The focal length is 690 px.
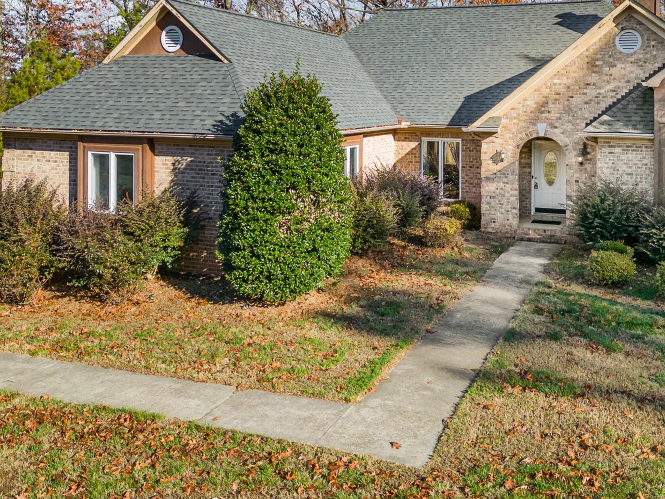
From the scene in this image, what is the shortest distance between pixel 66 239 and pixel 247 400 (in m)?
6.20

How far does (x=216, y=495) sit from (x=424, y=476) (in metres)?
2.00

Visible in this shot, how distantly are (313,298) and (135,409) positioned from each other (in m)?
5.51

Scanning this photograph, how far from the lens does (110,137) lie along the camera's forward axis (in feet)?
51.3

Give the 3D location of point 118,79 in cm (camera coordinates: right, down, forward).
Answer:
(-526, -420, 1718)

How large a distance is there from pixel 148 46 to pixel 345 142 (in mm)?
5613

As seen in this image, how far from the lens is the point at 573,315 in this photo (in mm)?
12362

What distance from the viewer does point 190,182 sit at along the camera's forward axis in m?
15.1

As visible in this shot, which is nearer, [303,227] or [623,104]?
[303,227]

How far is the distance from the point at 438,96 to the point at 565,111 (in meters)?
4.45

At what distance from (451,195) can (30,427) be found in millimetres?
15780

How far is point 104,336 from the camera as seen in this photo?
456 inches

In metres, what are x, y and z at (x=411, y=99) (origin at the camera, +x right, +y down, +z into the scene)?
(2.59, -4.90, 22.32)

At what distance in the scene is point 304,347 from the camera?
1079 cm

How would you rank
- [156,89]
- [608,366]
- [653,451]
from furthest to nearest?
[156,89]
[608,366]
[653,451]

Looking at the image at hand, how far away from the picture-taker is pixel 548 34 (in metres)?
23.3

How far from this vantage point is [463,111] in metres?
21.2

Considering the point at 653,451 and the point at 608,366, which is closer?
the point at 653,451

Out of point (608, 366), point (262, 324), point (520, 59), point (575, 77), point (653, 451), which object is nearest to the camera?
point (653, 451)

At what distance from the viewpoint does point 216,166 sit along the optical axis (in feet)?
48.8

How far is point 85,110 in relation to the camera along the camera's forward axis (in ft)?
53.2

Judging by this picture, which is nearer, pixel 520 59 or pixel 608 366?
pixel 608 366

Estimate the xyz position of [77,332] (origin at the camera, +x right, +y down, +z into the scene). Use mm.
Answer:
(-4252, 1374, 11893)
